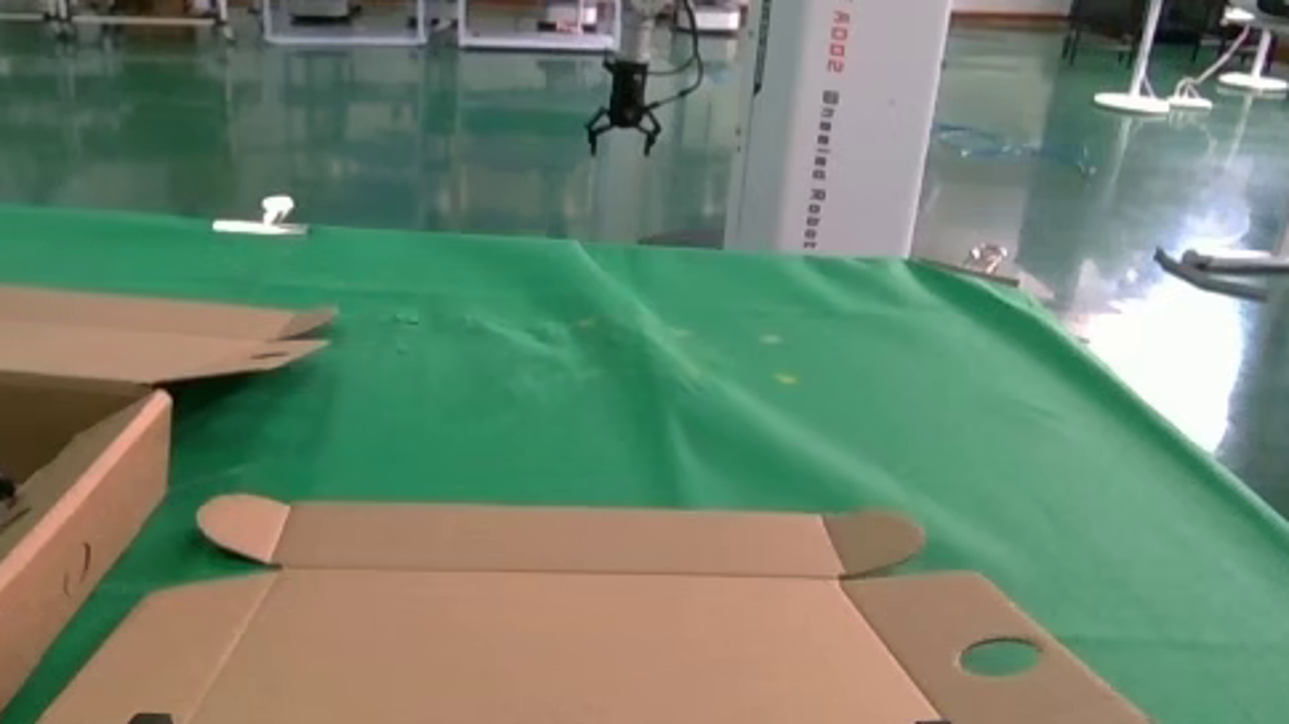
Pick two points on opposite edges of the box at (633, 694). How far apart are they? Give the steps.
Actual size: about 34.0 cm
Opposite edges: (72, 682), (1129, 705)
Size in pixels = sqrt((1129 - 72)^2 + (705 - 682)^2) = 1057 px
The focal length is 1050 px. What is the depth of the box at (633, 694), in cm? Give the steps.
Depth = focal length * actual size / size in pixels = 1050 * 34.0 / 1057 = 33.8 cm
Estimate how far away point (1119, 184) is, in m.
3.514
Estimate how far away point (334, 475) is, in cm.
49.1
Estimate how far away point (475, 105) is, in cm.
430.5
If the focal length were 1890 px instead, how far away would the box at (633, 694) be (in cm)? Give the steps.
Depth = focal length * actual size / size in pixels = 1890 * 34.0 / 1057 = 60.8 cm
